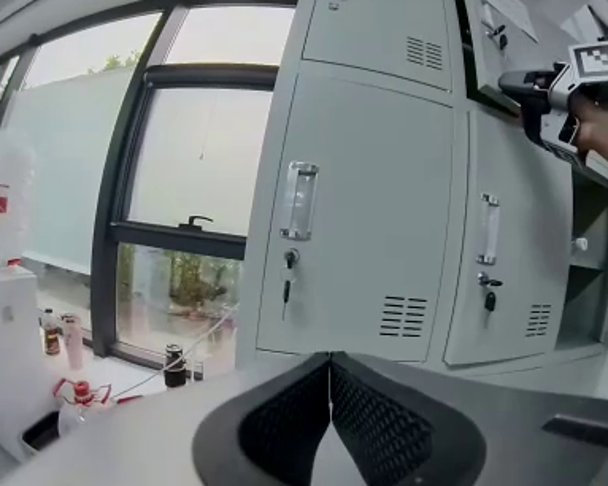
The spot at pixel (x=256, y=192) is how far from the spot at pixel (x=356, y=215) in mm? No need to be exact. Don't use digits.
one hundred forty-four millimetres
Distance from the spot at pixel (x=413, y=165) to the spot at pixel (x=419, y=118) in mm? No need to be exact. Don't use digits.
eighty-four millimetres
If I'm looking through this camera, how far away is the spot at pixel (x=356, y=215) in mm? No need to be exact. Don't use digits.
three hundred twenty-eight millimetres
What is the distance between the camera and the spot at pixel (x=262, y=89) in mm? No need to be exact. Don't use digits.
one thousand seventy-five millimetres
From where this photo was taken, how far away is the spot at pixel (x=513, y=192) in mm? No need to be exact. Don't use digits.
three hundred nineteen millimetres
